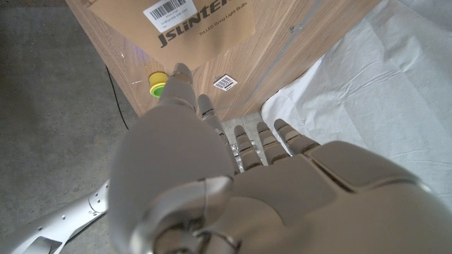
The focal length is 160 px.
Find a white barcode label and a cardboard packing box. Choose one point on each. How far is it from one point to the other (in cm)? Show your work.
White barcode label: pixel (169, 10), depth ≈ 16.5 cm
Cardboard packing box: pixel (205, 32), depth ≈ 20.5 cm
Gap across the image ≈ 3.2 cm
Depth gap = 20.5 - 16.5 = 4.0 cm
Straight-line distance = √(gap across the image² + depth gap²) = √(3.2² + 4.0²) = 5.1 cm
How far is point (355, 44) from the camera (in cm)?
54.2
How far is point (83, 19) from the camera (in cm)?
22.0
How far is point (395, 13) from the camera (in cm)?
44.2
